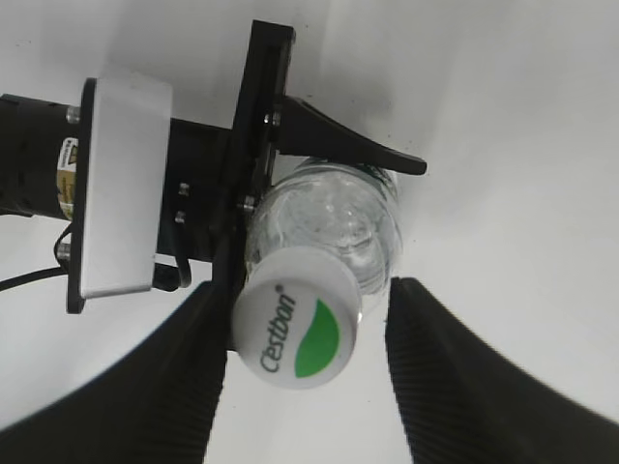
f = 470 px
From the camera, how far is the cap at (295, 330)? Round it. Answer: 4 inches
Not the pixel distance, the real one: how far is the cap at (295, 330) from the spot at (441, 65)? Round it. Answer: 8 inches
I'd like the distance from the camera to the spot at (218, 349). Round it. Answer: 4 inches
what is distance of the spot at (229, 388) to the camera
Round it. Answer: 13 inches
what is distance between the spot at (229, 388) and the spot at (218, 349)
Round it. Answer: 10 inches
